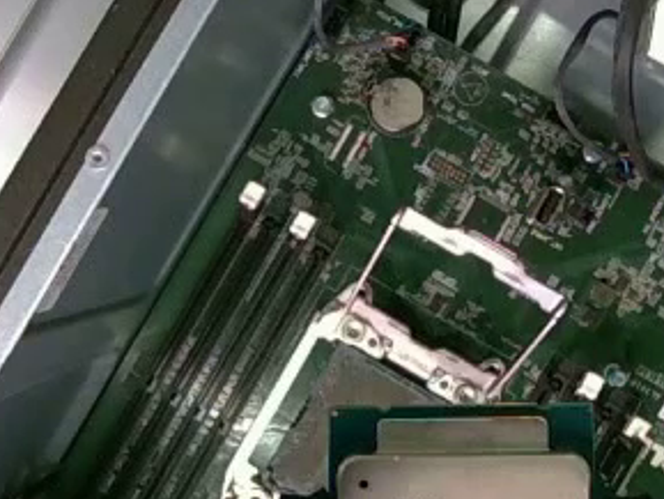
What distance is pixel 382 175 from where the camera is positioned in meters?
0.334

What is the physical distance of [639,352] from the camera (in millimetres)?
327

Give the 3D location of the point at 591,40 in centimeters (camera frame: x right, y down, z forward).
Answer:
(10.0, -8.0, 33.7)

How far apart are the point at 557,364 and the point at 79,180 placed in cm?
19.9

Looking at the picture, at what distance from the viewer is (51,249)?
191 mm

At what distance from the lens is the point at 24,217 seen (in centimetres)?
19.1

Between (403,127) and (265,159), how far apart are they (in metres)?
0.052

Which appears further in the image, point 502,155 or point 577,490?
point 502,155

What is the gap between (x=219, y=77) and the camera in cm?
26.2

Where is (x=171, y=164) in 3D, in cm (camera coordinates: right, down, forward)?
(-4.6, -2.5, 26.5)

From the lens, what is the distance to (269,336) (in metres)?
0.335

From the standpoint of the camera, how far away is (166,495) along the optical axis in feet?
1.129

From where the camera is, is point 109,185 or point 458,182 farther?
point 458,182

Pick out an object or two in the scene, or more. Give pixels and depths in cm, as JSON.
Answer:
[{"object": "cpu cover", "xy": [460, 277], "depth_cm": 33.2}]

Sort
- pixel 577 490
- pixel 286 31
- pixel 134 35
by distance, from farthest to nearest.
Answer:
pixel 286 31, pixel 134 35, pixel 577 490

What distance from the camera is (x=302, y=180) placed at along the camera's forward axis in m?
0.336

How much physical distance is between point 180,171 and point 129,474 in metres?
0.127

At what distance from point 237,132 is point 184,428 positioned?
10.8 centimetres
